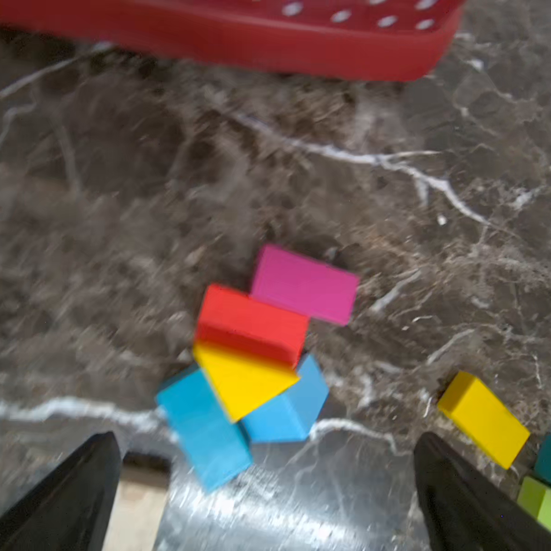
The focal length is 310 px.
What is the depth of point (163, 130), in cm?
17.5
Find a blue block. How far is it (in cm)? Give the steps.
Location: (213, 441)
Opposite edges: (174, 377), (233, 477)
Size in the image = √((233 - 174)² + (477 - 377)²) = 116 px
Real size ≈ 6.1 cm
Depth = focal length · real size / size in the image = 310 · 6.1 / 116 = 16.3 cm
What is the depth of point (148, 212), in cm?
17.4
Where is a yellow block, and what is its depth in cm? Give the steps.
Location: (470, 404)
Opposite edges: (450, 385), (519, 451)
Size in the image = √((519 - 450)² + (451 - 385)²) = 95 px
Real size ≈ 6.2 cm
Depth = focal length · real size / size in the image = 310 · 6.2 / 95 = 20.2 cm
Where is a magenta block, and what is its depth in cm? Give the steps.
Location: (295, 282)
Opposite edges: (256, 269), (354, 301)
Size in the image = √((354 - 256)² + (301 - 269)²) = 103 px
Real size ≈ 6.1 cm
Depth = focal length · real size / size in the image = 310 · 6.1 / 103 = 18.4 cm
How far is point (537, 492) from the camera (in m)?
0.214
